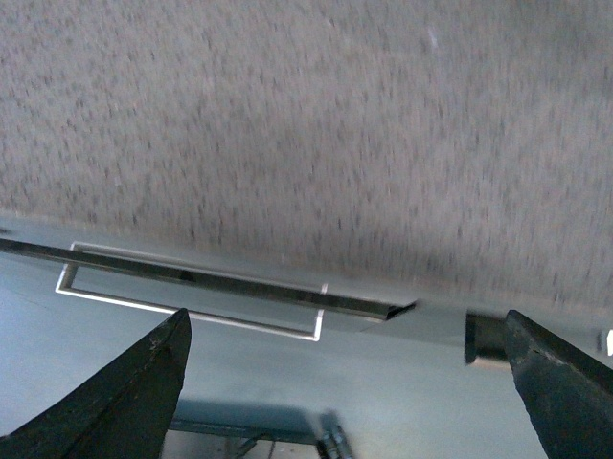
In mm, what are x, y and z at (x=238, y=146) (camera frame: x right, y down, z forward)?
(-36, -45, 197)

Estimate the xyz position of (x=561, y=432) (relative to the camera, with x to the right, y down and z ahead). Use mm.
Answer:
(54, 42, 80)

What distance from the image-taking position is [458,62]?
21.4cm

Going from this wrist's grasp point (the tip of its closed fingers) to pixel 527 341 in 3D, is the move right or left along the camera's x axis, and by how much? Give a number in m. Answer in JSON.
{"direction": "right", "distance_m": 0.044}

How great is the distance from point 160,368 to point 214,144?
0.138m

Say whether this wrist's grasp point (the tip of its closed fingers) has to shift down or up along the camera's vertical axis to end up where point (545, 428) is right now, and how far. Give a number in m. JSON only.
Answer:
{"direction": "down", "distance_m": 0.021}

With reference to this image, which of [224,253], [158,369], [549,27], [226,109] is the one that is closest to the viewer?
[158,369]

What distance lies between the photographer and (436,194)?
0.189 meters

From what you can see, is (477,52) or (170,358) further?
(477,52)

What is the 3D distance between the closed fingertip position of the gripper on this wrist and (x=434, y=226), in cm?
10.3

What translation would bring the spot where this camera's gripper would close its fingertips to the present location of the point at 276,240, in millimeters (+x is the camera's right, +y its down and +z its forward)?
(-22, -19, 81)

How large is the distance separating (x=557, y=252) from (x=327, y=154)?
0.121m

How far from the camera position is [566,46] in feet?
0.719

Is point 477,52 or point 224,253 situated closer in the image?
point 224,253

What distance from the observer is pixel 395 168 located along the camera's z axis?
0.635 feet

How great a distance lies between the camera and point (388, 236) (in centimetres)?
18.3

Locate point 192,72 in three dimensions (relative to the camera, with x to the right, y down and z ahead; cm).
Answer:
(-6.3, -9.0, 21.1)

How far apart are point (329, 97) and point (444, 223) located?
0.091m

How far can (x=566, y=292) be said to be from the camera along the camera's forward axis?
175mm

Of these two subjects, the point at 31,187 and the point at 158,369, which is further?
the point at 31,187

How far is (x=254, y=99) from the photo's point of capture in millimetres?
205

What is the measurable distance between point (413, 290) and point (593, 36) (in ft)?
0.624

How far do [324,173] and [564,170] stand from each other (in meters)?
0.124

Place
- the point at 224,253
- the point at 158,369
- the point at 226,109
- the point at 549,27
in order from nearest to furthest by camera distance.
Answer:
the point at 158,369, the point at 224,253, the point at 226,109, the point at 549,27

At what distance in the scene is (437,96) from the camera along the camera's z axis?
0.679 feet

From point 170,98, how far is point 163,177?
0.155 feet

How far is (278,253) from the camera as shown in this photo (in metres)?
0.180
